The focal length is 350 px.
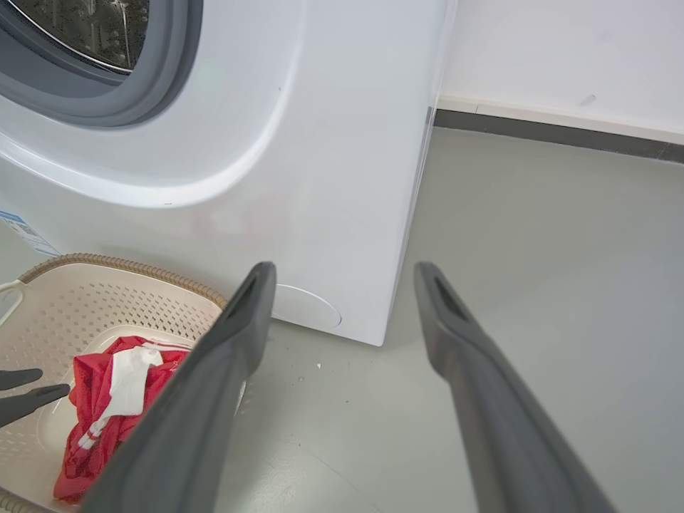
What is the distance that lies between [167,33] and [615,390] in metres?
0.629

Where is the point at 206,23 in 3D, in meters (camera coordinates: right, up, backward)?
(-0.084, 0.145, -0.210)

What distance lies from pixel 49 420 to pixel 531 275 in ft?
2.417

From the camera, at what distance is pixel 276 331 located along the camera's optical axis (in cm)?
52.5

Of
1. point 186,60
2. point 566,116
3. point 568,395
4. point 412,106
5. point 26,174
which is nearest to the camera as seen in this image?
point 412,106

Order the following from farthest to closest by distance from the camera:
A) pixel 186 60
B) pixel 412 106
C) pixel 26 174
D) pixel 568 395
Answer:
1. pixel 568 395
2. pixel 26 174
3. pixel 186 60
4. pixel 412 106

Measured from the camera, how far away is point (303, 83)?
202 mm

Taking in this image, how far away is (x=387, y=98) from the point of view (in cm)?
19.5

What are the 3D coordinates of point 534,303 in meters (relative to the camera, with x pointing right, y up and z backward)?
(0.301, -0.072, -0.546)

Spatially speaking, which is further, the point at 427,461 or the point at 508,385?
the point at 427,461

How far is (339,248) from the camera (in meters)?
0.322

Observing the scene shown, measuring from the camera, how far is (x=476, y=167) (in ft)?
2.431

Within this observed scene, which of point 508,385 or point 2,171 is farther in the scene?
point 2,171

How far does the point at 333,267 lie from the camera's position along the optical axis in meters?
0.351

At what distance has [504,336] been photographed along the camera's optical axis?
1.679ft

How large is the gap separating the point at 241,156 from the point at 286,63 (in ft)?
0.312

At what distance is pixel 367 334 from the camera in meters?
0.459

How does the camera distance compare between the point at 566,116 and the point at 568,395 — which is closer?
the point at 568,395

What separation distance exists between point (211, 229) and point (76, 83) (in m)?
0.189

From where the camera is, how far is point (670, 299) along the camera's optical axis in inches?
21.17

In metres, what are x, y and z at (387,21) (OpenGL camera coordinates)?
(0.022, 0.113, -0.165)

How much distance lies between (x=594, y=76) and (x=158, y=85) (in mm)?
775

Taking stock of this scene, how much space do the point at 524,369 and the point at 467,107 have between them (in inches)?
22.80
